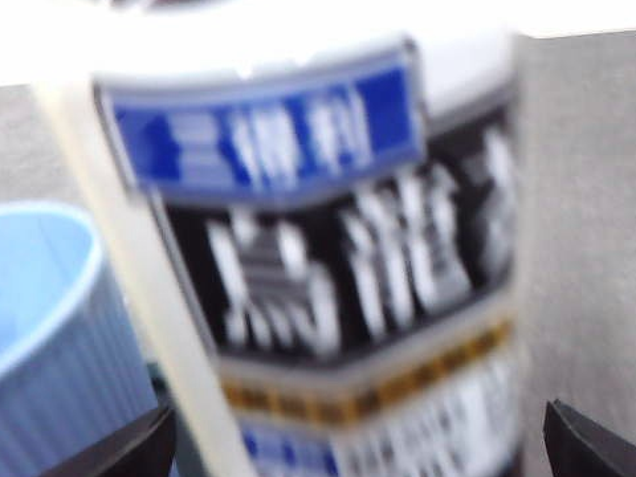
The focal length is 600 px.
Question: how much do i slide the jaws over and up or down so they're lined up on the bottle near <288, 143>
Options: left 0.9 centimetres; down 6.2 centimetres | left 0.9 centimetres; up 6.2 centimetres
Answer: left 0.9 centimetres; up 6.2 centimetres

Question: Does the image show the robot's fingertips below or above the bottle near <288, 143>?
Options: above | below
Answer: below

